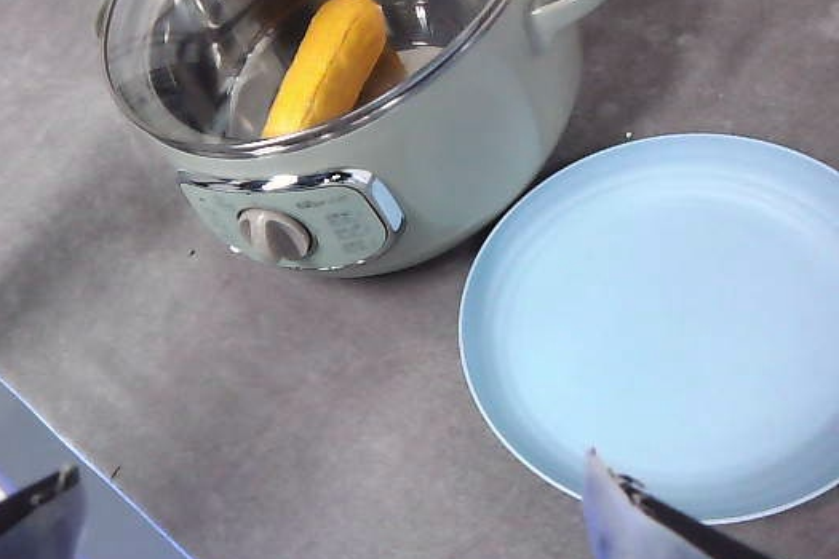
Prompt: Give me the in-plane correction for aiming the gripper at the corn at (326, 61). I need it in mm.
Response: Left by 7 mm and up by 76 mm

Prompt: how far forward must the claw go to be level with the corn at (326, 61)
I need it in mm.
Response: 324 mm

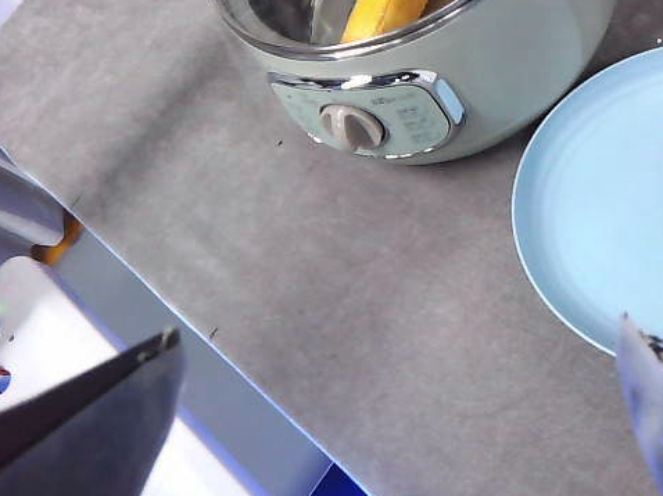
Prompt: Give me the in-plane correction for aiming the gripper at the steamer at (508, 61). I need it in mm.
Response: Right by 57 mm and up by 32 mm

Prompt: how far forward must the claw go to be level with the steamer at (508, 61)
I need it in mm.
Response: 242 mm

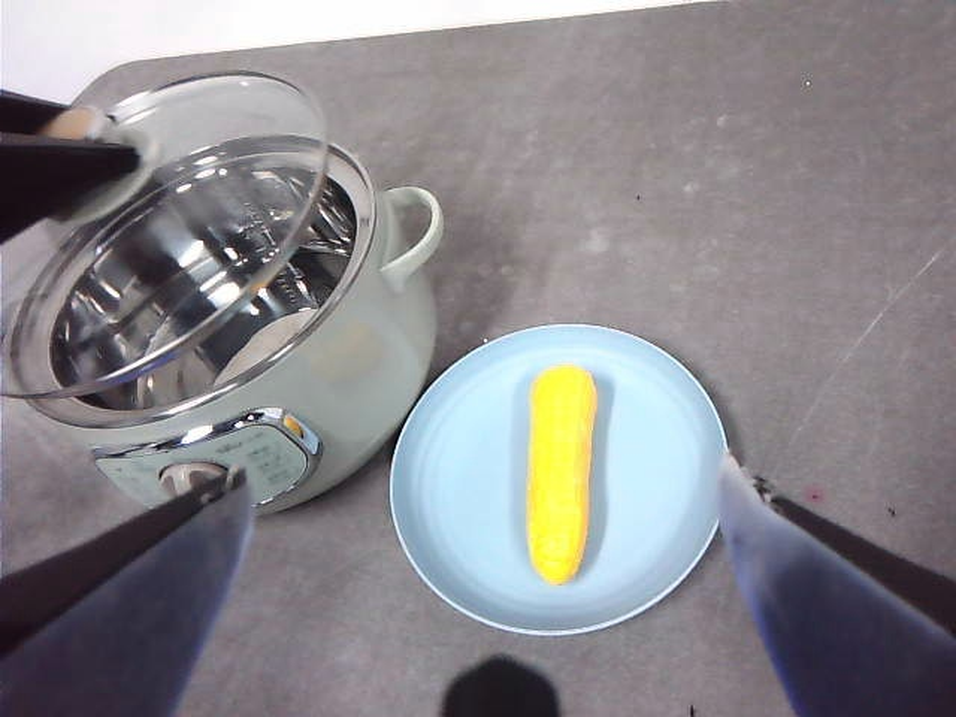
Prompt: Give me the in-plane correction for aiming the gripper at the plate at (643, 510). I need it in mm.
Response: Right by 88 mm and down by 150 mm

Prompt: how far forward must the claw go to be level with the open steamer at (360, 360)
I need it in mm.
Response: 249 mm

